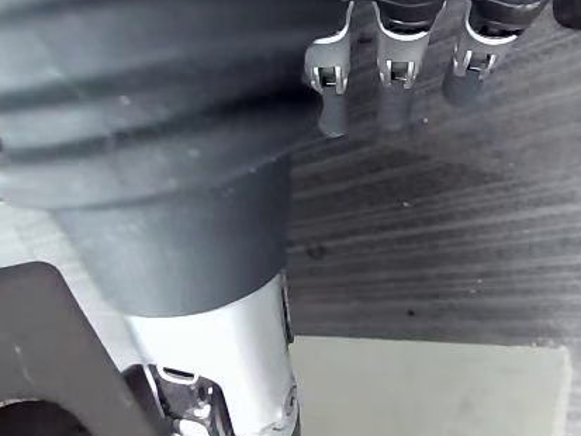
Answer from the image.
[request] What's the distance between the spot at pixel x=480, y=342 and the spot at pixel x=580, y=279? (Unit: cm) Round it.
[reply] 21 cm
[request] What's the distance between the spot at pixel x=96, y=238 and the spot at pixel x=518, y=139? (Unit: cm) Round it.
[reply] 63 cm
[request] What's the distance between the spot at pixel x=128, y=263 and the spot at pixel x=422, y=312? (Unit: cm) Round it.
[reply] 78 cm
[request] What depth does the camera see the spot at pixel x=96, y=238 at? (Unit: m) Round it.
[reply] 0.07 m
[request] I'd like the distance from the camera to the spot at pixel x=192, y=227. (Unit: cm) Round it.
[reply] 6 cm
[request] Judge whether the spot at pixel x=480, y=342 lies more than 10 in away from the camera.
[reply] Yes
